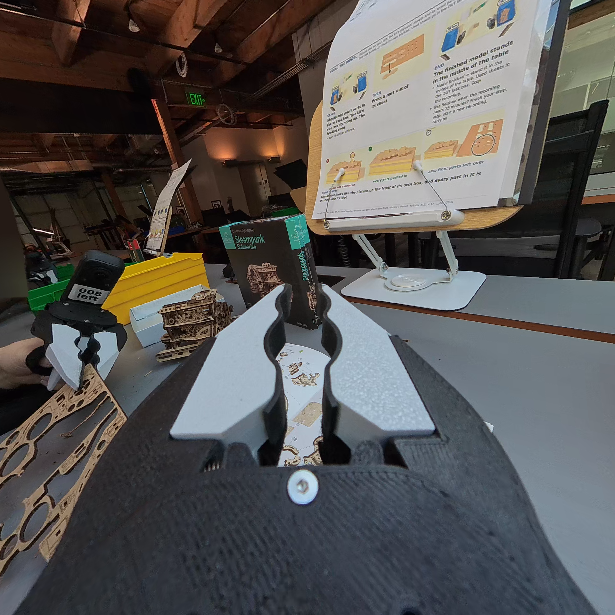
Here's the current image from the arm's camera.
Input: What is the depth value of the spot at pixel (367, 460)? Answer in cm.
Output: 5.8 cm
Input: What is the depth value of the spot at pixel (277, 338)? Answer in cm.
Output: 10.4 cm
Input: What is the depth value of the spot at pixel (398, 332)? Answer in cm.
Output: 35.4 cm
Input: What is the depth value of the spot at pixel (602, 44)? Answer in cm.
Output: 293.6 cm
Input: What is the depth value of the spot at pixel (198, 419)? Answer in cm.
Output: 6.7 cm
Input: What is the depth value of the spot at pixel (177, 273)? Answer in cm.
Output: 65.6 cm
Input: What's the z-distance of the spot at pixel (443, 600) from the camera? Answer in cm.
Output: 3.8 cm
